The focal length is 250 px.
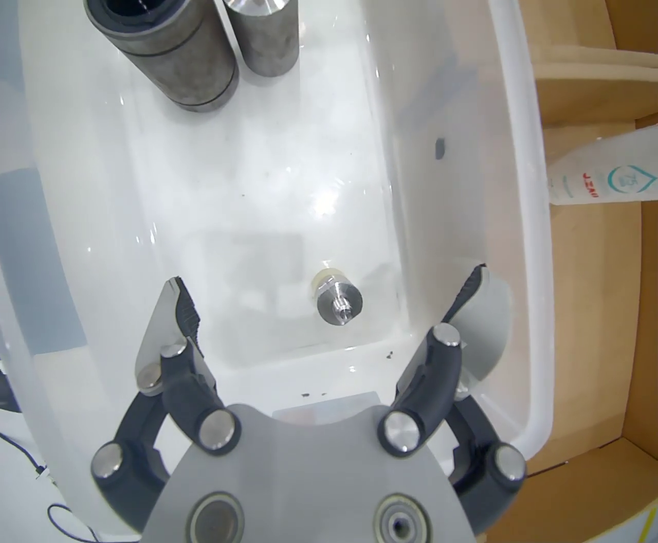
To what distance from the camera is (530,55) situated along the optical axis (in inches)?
3.93

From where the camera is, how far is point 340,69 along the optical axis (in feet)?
0.522

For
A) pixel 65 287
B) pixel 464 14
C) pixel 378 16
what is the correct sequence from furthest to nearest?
pixel 65 287 → pixel 378 16 → pixel 464 14

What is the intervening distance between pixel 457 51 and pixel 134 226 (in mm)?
204

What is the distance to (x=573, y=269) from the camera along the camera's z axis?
18.3cm

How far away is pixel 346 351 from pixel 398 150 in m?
0.148

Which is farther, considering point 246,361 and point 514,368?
point 246,361

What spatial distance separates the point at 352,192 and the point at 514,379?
5.35 inches

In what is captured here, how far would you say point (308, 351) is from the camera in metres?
0.185

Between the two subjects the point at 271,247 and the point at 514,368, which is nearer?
the point at 514,368

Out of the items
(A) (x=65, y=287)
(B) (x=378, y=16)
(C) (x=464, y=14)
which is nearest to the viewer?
(C) (x=464, y=14)

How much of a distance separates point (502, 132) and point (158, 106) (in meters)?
0.194

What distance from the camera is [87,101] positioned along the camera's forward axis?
0.495 feet

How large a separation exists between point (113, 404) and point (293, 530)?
0.217m

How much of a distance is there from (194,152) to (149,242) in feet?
0.225

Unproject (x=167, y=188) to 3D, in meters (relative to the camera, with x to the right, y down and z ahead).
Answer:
(-0.103, -0.050, 0.163)

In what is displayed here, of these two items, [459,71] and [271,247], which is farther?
[271,247]

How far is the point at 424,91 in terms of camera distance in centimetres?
11.5

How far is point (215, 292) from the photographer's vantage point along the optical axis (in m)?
0.175

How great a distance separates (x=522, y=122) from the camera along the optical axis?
0.075 metres

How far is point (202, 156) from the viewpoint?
0.533ft

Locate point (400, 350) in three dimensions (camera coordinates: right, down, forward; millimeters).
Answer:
(62, 68, 187)

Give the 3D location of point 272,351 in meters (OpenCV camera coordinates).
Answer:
(-0.036, 0.067, 0.184)
